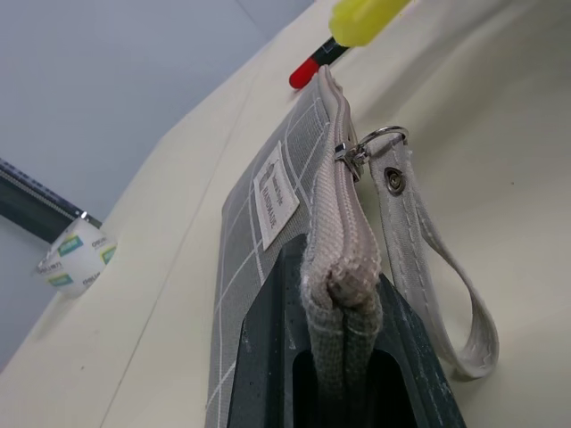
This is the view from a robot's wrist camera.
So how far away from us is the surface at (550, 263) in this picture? About 97 millimeters.
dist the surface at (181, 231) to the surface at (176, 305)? About 106 millimeters.
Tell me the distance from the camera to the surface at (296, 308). About 65 millimeters.
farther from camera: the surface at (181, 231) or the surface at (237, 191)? The surface at (181, 231).
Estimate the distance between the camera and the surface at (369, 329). About 60 millimeters.
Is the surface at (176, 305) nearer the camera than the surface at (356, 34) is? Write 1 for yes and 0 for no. 0
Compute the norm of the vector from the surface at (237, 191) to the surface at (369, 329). About 167 millimeters.
